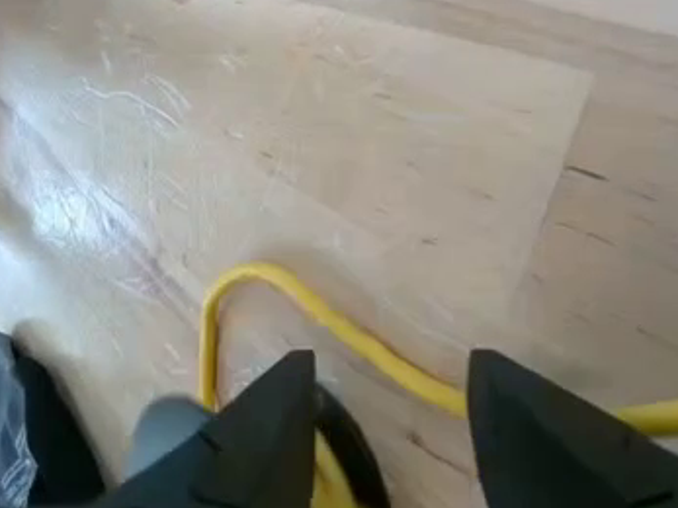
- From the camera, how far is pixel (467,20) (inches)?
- 4.7 inches.
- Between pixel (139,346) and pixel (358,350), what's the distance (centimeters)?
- Around 12.4 centimeters.
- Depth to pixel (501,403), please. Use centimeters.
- 9.1 centimeters, roughly.
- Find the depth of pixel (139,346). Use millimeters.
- I'd estimate 241 millimeters.
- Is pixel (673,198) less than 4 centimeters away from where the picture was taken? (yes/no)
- No.
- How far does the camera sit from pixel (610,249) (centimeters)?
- Estimated at 10.0 centimeters.
